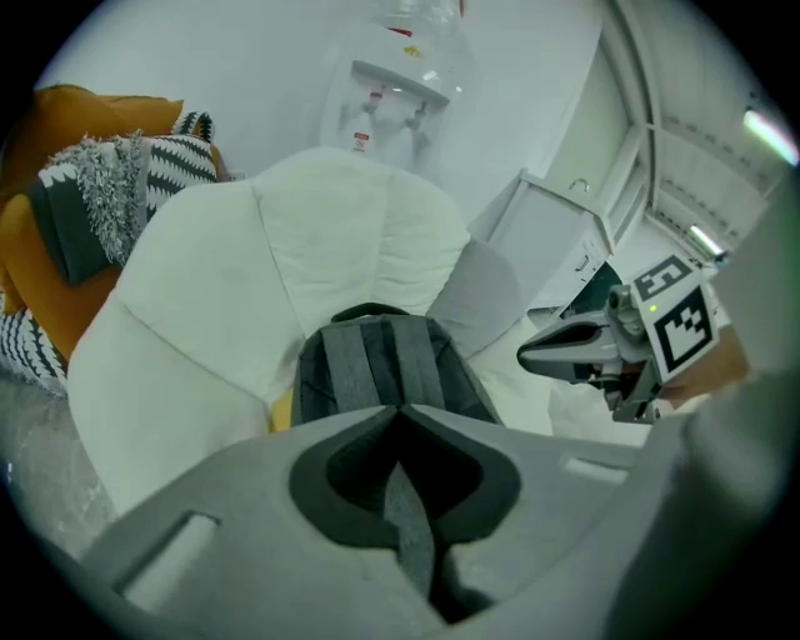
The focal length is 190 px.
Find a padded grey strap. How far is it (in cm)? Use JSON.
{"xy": [413, 339], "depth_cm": 32.7}
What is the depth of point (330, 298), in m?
0.336
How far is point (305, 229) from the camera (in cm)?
27.1
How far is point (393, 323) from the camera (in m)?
0.333
